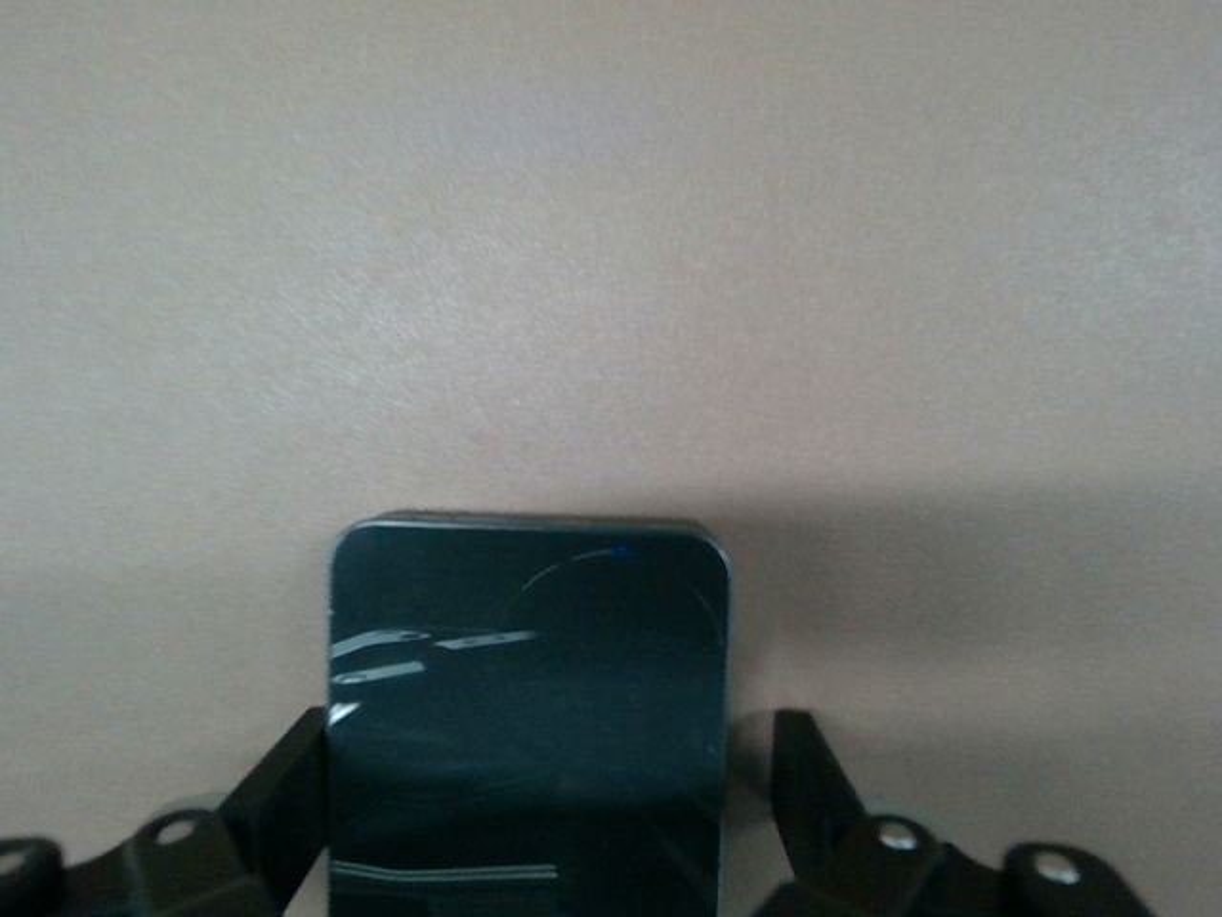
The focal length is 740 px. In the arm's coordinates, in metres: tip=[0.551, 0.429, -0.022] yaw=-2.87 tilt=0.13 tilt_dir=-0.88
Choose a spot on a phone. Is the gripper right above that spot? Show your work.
Phone: at (527, 707)
Where the gripper would land: (567, 730)
Gap right in the picture ~ -0.004 m
Gap up in the picture ~ 0.017 m
Picture right, in the arm's axes = (cos(yaw), sin(yaw)) = (cos(-2.87), sin(-2.87)) = (-0.963, -0.268)
Picture up, in the arm's axes = (-sin(yaw), cos(yaw)) = (0.268, -0.963)
Move = gap right * picture right + gap up * picture up = -0.004 * (-0.963, -0.268) + 0.017 * (0.268, -0.963) = (0.008, -0.015) m
New position = tip + move = (0.551, 0.429) + (0.008, -0.015) = (0.559, 0.414) m
Length of the move = sqrt(0.008**2 + (-0.015)**2) = 0.017 m
Lined up (within 0.02 m)? 0.017 < 0.02, so yes
